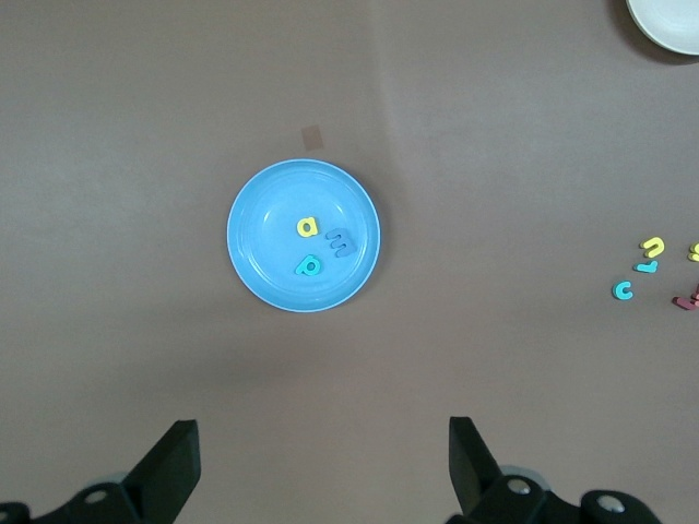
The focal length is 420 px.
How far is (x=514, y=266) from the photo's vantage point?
0.568 metres

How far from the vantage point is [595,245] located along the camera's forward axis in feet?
1.842

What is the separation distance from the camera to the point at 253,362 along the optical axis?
59.5 centimetres

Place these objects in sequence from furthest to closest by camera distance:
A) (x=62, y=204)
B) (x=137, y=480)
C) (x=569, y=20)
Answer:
1. (x=62, y=204)
2. (x=569, y=20)
3. (x=137, y=480)

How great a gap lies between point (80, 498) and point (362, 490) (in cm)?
59.0

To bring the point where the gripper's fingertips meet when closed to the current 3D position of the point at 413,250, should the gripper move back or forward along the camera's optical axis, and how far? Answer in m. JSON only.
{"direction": "forward", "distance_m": 0.404}

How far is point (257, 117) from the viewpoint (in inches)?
21.56

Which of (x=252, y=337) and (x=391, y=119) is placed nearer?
(x=391, y=119)

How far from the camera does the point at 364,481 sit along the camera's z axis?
617 millimetres

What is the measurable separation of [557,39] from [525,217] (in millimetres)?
224

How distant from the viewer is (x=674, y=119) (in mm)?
536

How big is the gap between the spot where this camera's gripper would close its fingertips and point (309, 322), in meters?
0.423

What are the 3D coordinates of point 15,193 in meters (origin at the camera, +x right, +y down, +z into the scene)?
(-0.456, -0.099, 0.567)

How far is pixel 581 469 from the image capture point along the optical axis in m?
0.606

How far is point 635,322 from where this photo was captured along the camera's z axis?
0.575 meters

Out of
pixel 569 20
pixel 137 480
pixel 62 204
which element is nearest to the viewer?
pixel 137 480

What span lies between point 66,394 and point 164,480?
2.022ft

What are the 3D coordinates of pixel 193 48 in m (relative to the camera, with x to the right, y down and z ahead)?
(-0.203, -0.279, 0.537)

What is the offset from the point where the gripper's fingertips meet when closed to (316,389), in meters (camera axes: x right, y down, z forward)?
(-0.042, 0.111, 0.434)

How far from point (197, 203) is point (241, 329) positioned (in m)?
0.181

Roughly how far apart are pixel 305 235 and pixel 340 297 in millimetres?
94

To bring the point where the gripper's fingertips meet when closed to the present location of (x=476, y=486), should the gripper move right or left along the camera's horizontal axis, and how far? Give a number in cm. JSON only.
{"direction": "right", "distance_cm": 4.4}

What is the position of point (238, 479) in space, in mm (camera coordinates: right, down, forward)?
(-169, 315, 621)

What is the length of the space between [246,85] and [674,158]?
0.561 meters

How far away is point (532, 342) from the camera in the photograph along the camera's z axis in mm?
582

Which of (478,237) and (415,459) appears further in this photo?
(415,459)

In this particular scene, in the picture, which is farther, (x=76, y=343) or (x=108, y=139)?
(x=76, y=343)
